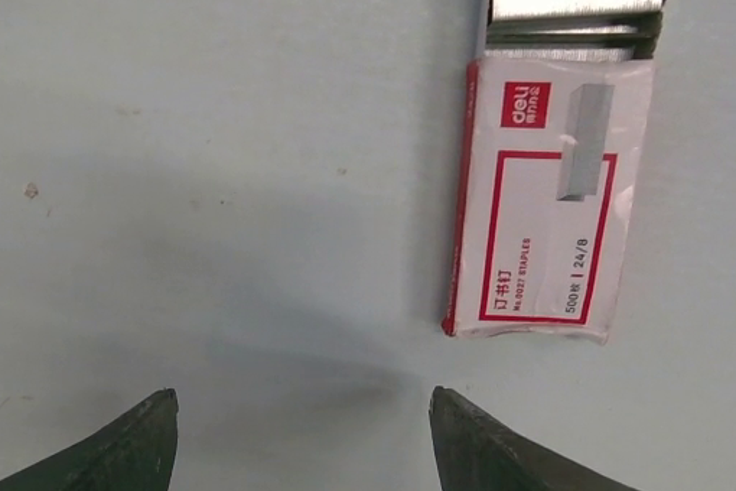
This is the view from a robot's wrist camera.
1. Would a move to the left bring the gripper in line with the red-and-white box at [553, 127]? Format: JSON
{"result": false}
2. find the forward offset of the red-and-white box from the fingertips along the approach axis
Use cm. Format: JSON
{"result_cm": 2.6}
